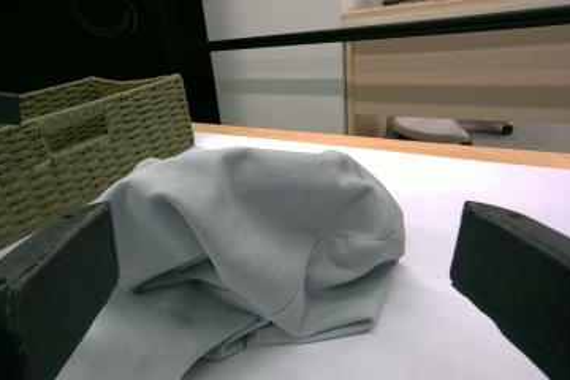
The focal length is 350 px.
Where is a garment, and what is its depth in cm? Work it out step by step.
Pixel: (258, 230)
Edge pixels: (231, 148), (231, 355)
Apparent span = 355 - 148 = 207 px
Actual span ≈ 13.4 cm
Depth = focal length × actual span / apparent span = 350 × 13.4 / 207 = 22.7 cm
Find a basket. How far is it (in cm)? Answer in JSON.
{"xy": [37, 167], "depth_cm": 39.3}
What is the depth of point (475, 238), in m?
0.085
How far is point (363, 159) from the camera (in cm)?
45.3
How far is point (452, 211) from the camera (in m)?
0.325
